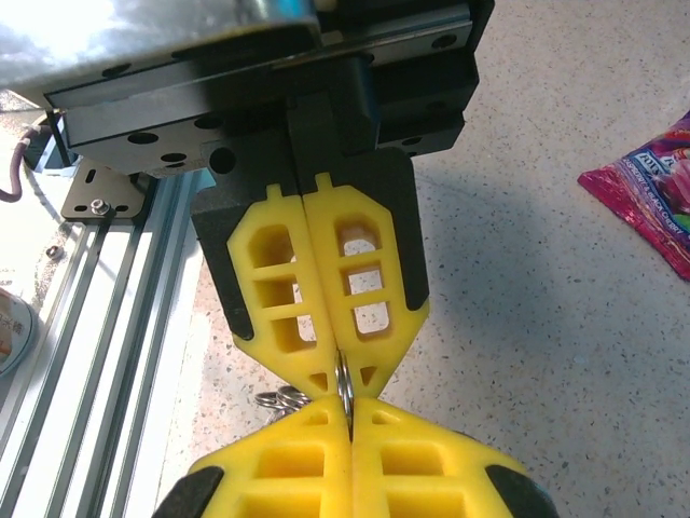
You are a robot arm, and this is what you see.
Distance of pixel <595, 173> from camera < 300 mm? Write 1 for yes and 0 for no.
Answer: 0
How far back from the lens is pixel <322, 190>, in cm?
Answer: 10.1 cm
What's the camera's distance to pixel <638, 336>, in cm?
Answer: 30.3 cm
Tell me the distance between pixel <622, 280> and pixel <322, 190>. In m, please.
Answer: 0.316 m
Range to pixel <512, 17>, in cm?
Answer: 49.9 cm
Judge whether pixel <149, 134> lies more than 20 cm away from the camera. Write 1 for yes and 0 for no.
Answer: 0
